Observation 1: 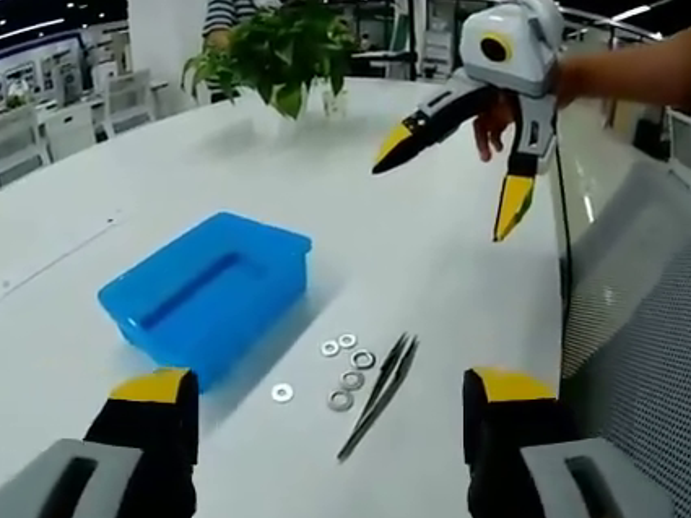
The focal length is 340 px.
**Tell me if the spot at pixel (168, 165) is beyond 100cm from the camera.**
Nope.

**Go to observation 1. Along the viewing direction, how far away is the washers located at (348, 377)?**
Around 25.0cm.

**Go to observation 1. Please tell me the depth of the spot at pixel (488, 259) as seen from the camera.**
Around 36.7cm.

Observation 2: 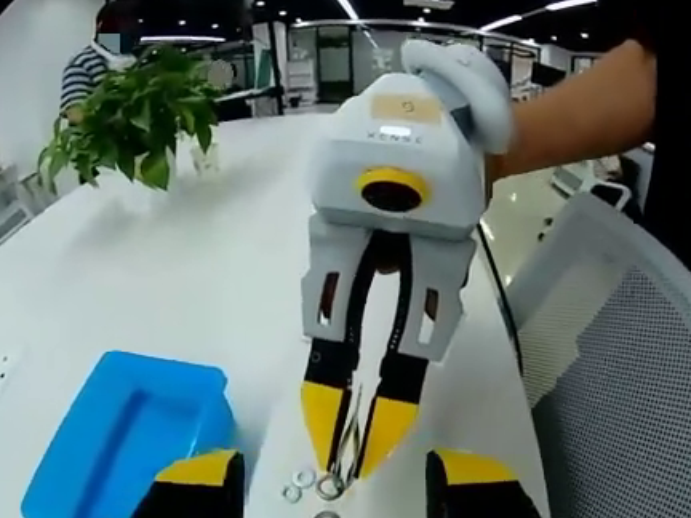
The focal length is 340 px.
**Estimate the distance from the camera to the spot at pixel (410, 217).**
Around 14.5cm.

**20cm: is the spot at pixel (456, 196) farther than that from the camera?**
Nope.

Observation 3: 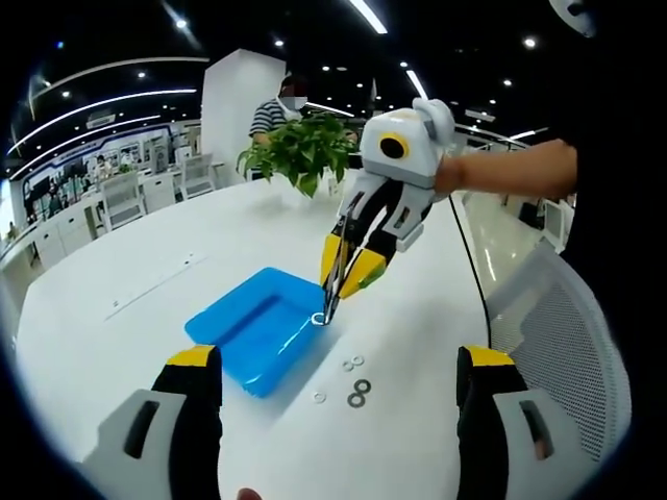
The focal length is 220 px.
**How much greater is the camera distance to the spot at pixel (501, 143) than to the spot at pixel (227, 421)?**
Around 403.4cm.

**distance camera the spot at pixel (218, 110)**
Around 246.3cm.

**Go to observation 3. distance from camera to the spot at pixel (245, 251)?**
Around 47.3cm.

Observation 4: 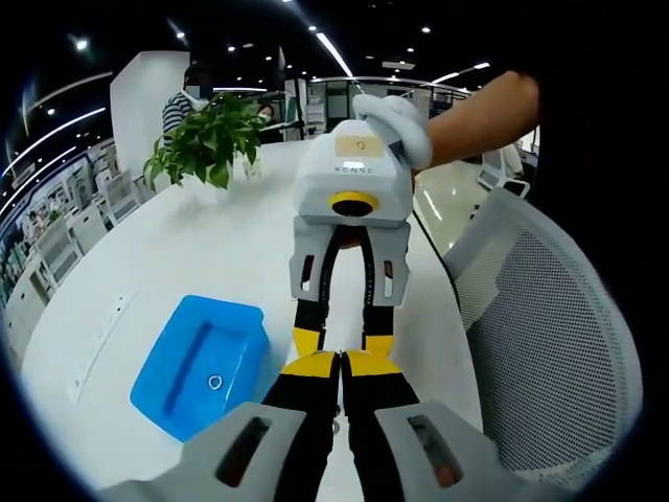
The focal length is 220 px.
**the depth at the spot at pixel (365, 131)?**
Around 10.9cm.

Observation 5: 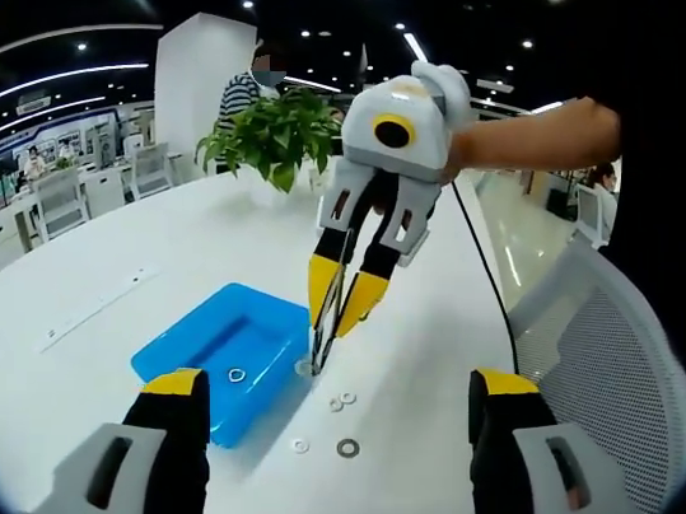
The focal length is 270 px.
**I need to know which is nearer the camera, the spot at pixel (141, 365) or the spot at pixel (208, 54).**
The spot at pixel (141, 365).

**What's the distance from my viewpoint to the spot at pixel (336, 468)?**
Around 17.1cm.

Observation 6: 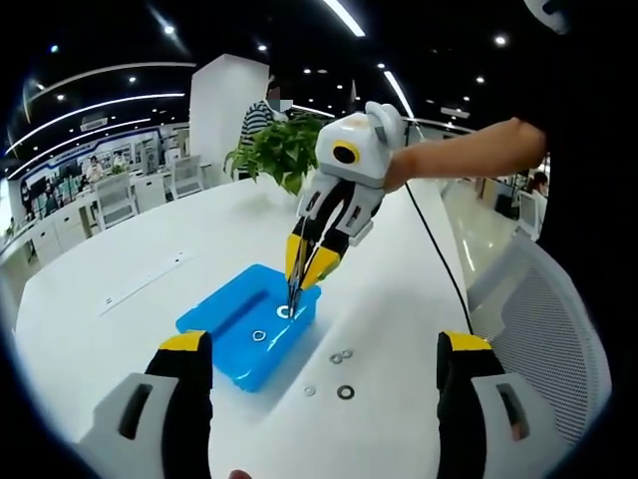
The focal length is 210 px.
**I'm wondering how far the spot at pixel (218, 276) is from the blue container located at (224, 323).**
Around 13.2cm.

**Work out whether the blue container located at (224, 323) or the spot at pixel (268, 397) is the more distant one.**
The blue container located at (224, 323).

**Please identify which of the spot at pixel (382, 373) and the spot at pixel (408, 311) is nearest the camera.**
The spot at pixel (382, 373).

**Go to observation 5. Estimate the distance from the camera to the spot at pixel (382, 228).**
Around 18.7cm.

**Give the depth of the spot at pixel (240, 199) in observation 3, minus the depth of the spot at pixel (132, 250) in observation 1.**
48.7cm.

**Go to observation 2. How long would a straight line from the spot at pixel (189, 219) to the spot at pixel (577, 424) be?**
Around 63.0cm.

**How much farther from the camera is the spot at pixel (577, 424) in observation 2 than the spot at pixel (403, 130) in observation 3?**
5.8cm.

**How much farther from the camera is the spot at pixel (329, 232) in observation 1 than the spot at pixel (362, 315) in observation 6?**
11.2cm.

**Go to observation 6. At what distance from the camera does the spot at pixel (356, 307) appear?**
Around 31.8cm.

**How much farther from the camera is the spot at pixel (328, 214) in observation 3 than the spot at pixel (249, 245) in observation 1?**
37.0cm.

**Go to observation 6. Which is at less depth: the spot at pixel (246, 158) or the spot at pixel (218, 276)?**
The spot at pixel (218, 276).

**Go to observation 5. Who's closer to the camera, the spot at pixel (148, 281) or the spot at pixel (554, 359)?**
The spot at pixel (554, 359).

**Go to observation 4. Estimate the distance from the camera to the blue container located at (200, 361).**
Around 21.0cm.

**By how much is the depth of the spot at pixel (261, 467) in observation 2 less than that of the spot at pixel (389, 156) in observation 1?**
6.1cm.

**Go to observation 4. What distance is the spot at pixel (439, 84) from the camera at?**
Around 426.0cm.

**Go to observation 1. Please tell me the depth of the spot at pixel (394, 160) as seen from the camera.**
Around 26.6cm.

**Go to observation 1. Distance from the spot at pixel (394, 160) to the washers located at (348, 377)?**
Around 17.4cm.

